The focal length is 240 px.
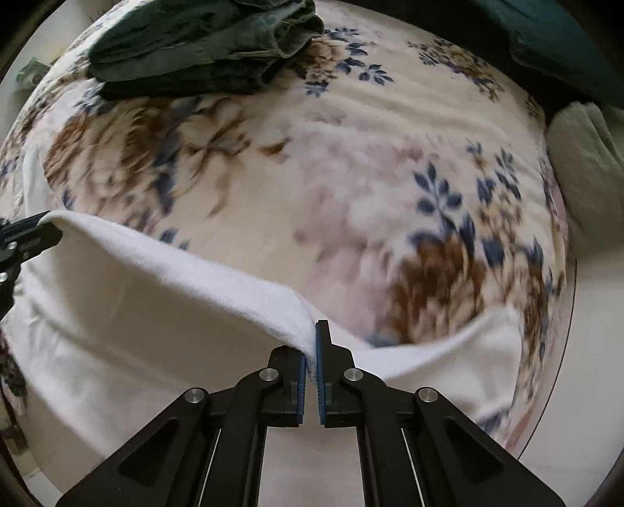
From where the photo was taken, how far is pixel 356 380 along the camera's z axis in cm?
7.4

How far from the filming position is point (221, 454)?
1.64 inches
